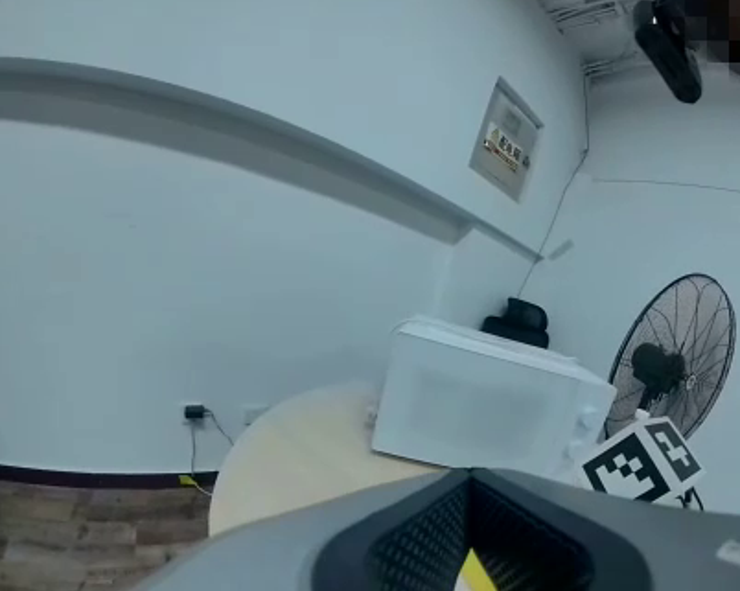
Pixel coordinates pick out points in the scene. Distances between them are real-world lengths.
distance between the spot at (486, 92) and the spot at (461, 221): 0.7 m.
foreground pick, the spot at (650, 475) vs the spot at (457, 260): The spot at (650, 475).
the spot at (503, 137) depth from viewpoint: 1.3 m.
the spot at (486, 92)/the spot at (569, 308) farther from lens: The spot at (569, 308).
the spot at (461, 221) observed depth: 1.4 m.
